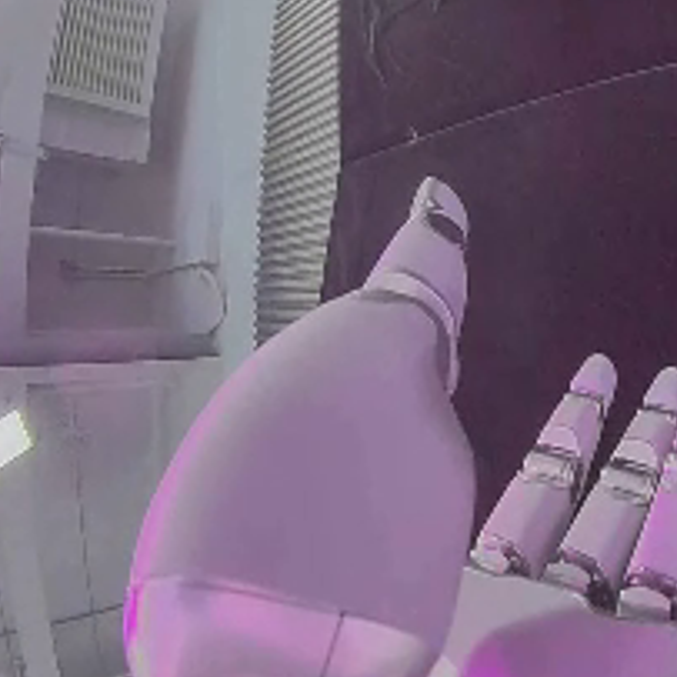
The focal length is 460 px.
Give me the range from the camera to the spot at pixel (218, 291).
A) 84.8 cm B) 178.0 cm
B
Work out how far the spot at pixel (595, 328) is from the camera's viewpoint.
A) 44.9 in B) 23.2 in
B
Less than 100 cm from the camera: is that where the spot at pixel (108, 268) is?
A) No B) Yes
A
